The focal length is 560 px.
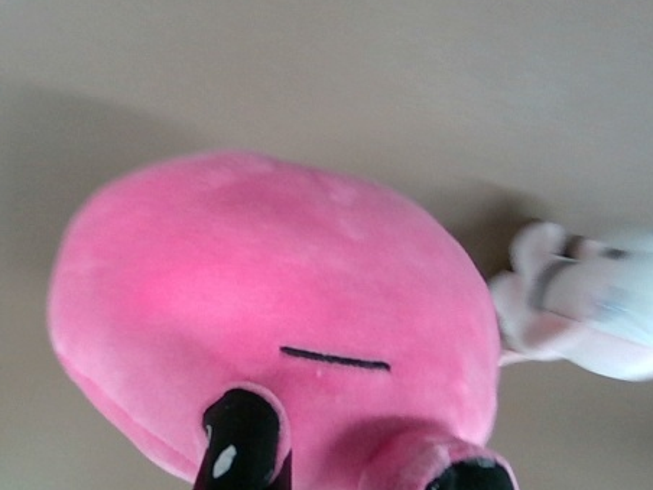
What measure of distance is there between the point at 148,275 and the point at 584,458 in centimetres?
61.6

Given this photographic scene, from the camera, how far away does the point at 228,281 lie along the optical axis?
183 millimetres

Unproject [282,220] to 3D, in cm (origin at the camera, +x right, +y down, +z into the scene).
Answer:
(-1.6, -0.8, 20.0)

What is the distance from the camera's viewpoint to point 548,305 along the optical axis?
1.415 ft

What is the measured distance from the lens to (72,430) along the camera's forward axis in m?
0.53

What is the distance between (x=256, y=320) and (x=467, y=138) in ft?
1.19

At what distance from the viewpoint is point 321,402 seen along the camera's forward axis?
169mm

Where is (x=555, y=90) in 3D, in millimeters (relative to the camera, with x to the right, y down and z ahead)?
(188, -127, 489)

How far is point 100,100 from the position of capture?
17.26 inches

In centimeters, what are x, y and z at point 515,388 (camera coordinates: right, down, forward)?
(19.5, 14.9, 58.6)

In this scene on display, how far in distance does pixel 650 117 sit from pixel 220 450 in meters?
0.51

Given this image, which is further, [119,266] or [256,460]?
[119,266]

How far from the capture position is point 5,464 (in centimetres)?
53.5

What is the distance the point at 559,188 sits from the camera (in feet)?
1.70

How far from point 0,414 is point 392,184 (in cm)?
43.6

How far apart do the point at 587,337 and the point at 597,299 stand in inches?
1.06

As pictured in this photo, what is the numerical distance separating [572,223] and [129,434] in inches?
18.51

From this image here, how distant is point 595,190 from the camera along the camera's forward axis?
1.722ft

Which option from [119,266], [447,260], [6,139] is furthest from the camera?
[6,139]

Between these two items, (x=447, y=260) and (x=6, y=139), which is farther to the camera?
(x=6, y=139)

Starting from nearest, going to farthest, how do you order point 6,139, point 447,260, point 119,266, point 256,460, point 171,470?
point 256,460
point 171,470
point 119,266
point 447,260
point 6,139

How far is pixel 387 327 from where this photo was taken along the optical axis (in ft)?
0.61

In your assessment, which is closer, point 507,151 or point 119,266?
point 119,266
